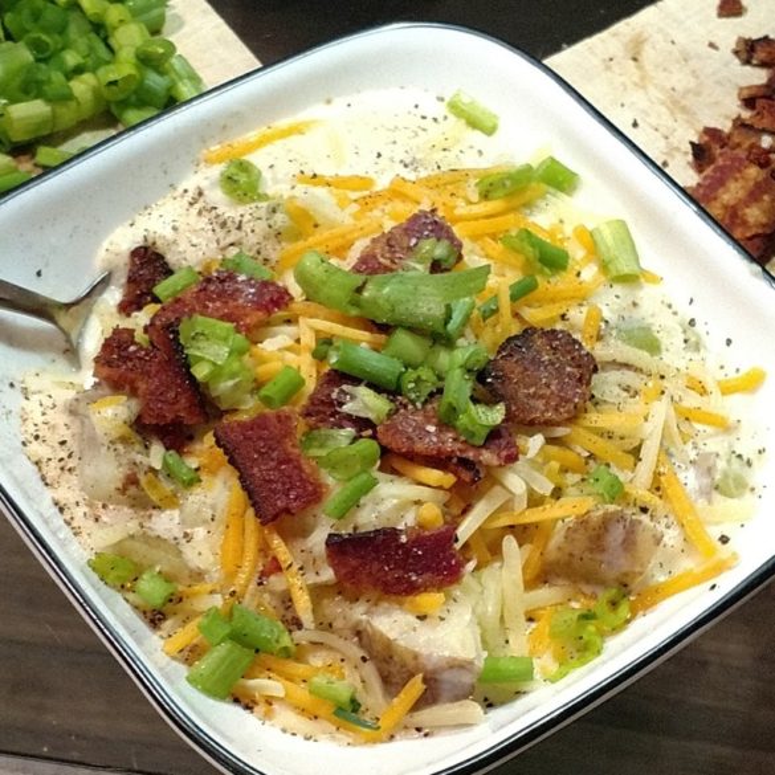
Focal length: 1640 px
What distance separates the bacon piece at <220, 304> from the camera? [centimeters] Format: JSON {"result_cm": 36.2}
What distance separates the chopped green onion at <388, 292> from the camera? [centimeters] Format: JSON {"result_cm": 35.3}
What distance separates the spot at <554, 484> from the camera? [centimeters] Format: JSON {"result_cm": 34.7}
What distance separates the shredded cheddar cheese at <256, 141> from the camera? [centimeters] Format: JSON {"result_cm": 40.8}
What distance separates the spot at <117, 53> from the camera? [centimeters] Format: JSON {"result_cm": 46.3}
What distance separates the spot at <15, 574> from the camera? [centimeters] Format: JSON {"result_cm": 39.6}
